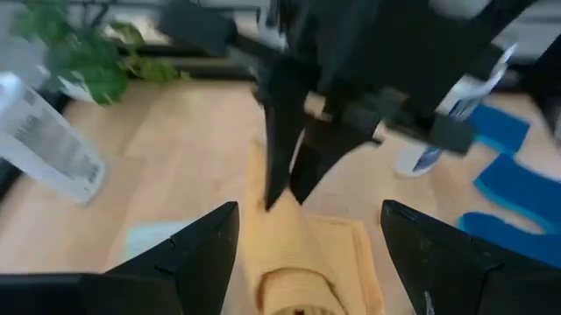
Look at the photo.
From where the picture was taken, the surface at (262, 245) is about 16cm away.
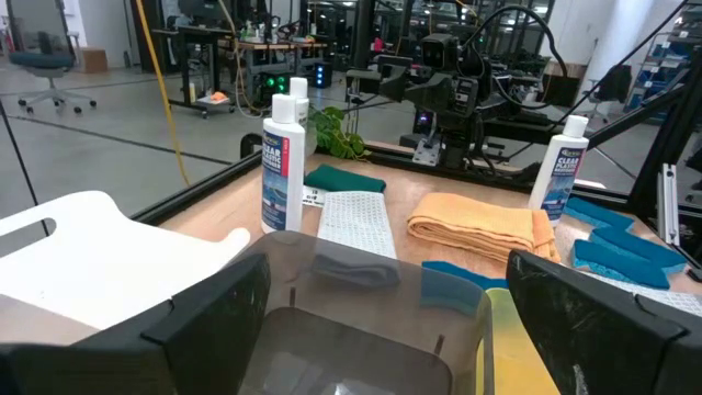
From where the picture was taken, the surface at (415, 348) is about 32cm away.
